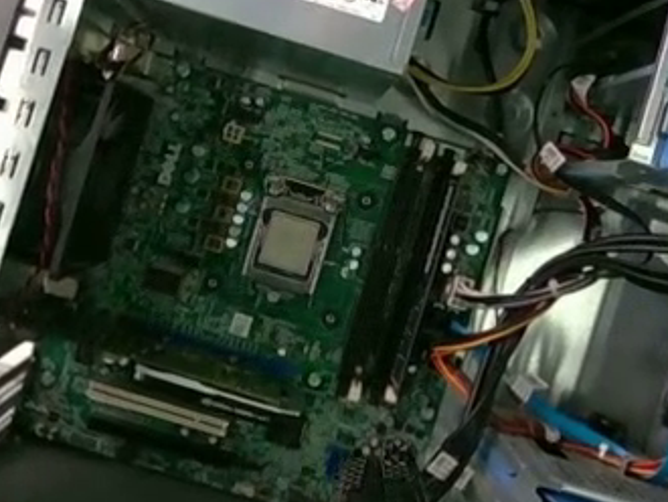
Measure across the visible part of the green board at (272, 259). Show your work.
Actual size ≈ 24.1 cm
Endpoints: (207, 483), (319, 100)
Size in the image = √((319 − 207)² + (483 − 100)²) = 399 px
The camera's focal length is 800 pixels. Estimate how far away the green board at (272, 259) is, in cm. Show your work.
Depth = focal length × actual size / size in the image = 800 × 24.1 / 399 = 48.3 cm
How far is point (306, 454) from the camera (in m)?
0.483
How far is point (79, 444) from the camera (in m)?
0.478
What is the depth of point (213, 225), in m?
0.484
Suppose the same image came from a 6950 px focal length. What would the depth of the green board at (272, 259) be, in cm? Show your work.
Depth = focal length × actual size / size in the image = 6950 × 24.1 / 399 = 419.8 cm
